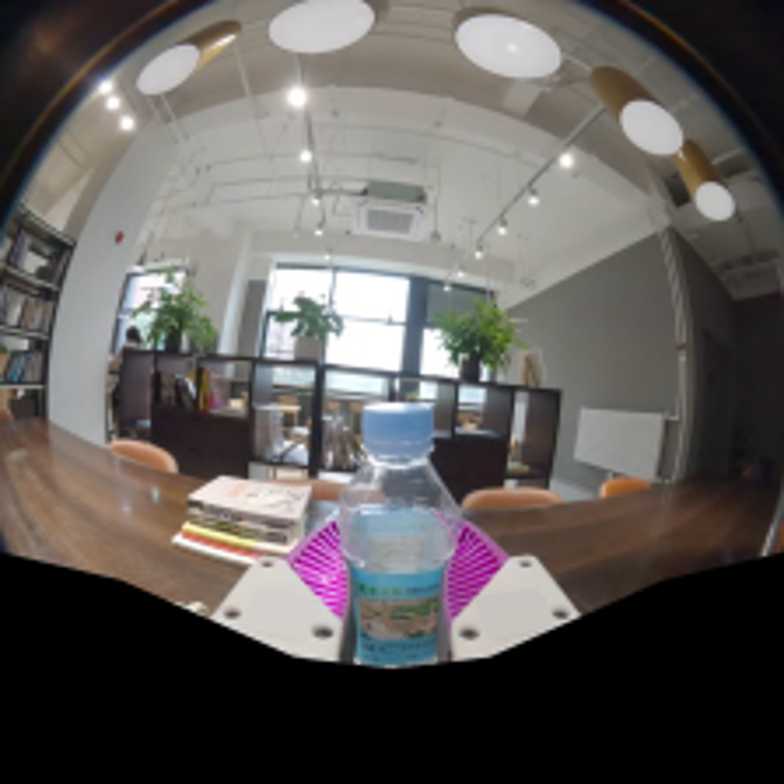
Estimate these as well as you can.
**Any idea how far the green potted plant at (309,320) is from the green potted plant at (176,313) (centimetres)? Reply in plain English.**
The vector from the green potted plant at (309,320) to the green potted plant at (176,313) has a length of 90.6cm.

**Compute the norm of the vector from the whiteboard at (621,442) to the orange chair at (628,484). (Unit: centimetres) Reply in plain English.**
A string stretched from the whiteboard at (621,442) to the orange chair at (628,484) would measure 235.5cm.

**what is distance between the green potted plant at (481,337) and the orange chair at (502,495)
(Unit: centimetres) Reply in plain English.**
Straight-line distance, the green potted plant at (481,337) to the orange chair at (502,495): 112.5cm.

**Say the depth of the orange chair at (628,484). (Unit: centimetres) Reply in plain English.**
From the lens, the orange chair at (628,484) is about 100.5cm away.

